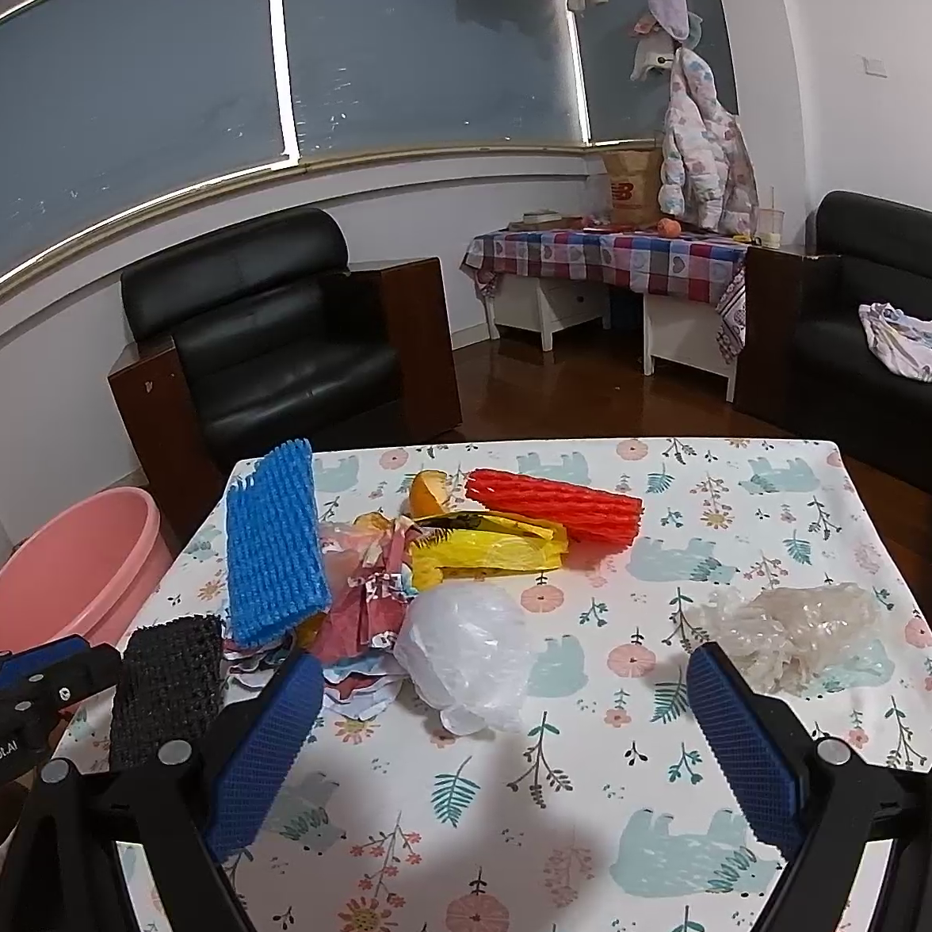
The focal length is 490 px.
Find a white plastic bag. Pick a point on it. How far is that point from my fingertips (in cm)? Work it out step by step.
Where the fingertips would meet: pixel (508, 651), depth: about 12.9 cm
White plastic bag: pixel (464, 651), depth: about 18.1 cm
Forward = object depth - fingertip depth = 18.1 - 12.9 = 5.2 cm
Right of the fingertips: about -1.6 cm
Down from the fingertips: about 1.5 cm
Total distance = sqrt(forward^2 + right^2 + down^2) = sqrt(5.2^2 + (-1.6)^2 + 1.5^2) = 5.6 cm
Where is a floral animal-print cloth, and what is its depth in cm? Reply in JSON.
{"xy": [579, 866], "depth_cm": 14.4}
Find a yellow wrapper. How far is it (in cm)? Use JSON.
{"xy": [460, 544], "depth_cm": 25.9}
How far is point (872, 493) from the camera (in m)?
0.996
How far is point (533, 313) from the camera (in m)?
1.996
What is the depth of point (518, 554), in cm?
26.4
